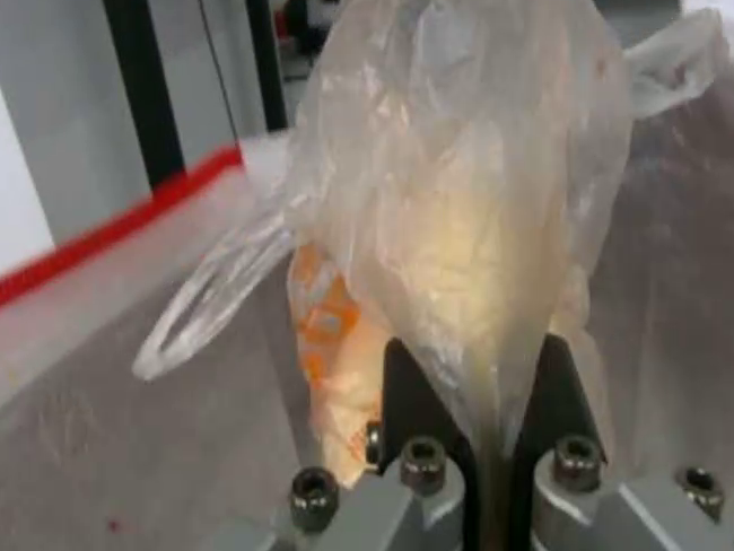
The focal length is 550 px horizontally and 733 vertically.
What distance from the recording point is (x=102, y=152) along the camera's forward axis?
0.825 metres

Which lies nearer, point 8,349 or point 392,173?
point 392,173

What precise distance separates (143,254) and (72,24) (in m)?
0.681

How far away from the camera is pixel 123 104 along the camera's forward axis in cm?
86.7

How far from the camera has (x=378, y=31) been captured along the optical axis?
0.439 ft

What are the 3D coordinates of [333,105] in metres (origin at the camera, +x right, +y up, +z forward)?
(-0.008, 0.030, 0.139)

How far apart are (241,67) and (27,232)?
640 millimetres

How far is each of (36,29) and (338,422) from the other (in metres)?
0.742

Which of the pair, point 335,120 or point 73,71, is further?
point 73,71

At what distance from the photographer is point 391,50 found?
0.130 meters

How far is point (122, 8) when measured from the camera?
733mm

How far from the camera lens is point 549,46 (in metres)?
0.125

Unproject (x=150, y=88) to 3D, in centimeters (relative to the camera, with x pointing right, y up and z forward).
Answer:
(-28.2, 18.2, 77.4)

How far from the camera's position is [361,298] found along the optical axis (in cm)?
13.1

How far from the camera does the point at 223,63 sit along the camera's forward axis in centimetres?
120.6

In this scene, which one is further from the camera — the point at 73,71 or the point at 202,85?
the point at 202,85

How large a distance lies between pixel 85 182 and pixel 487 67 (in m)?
0.790

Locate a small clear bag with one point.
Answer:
[462,178]
